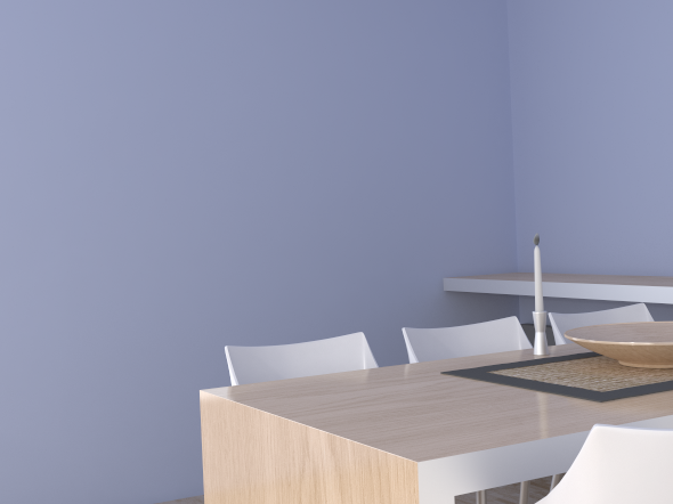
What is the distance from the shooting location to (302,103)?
14.9ft

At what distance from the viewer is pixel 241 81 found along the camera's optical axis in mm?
4415

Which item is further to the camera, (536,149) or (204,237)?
(536,149)

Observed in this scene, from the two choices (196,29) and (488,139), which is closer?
(196,29)

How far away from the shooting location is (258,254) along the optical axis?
14.6 ft

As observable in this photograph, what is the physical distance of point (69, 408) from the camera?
4075mm

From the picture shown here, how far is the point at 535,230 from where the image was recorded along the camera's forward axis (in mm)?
4980

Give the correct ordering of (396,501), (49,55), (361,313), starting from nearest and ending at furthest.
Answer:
(396,501) → (49,55) → (361,313)

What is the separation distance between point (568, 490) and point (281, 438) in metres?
0.73

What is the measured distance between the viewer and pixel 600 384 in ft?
7.49

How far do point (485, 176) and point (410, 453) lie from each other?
3.46 m

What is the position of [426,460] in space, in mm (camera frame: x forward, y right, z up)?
(1651, 147, -340)

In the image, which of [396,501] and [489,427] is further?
[489,427]

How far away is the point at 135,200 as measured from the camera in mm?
4196

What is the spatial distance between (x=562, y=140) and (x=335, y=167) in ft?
3.60

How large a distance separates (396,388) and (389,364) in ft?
7.80

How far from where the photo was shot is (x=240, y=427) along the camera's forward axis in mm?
2303

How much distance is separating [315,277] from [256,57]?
1011 millimetres

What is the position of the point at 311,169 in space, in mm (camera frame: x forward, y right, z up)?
(4573, -109, 373)

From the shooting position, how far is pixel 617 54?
14.5 ft

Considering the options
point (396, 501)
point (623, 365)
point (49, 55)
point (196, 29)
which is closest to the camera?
point (396, 501)

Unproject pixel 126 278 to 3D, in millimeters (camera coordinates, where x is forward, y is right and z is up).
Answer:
(4182, -855, -109)

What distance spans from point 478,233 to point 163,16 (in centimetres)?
184
